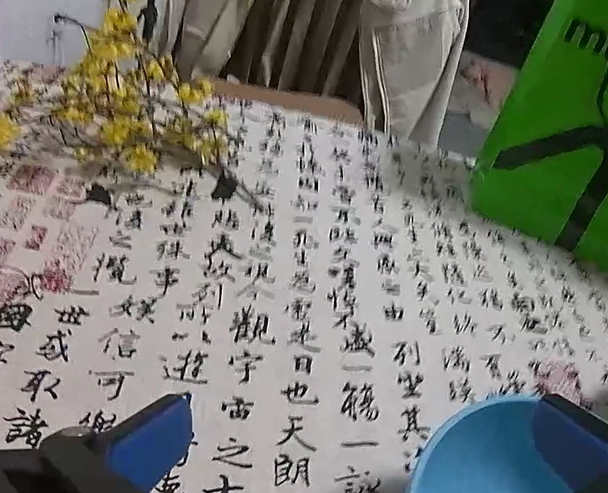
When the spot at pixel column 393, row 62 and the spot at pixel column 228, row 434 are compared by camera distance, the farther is the spot at pixel column 393, row 62.
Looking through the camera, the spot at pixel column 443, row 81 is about 114.8 cm away.
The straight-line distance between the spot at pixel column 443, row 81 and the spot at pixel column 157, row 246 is 96.3 cm.
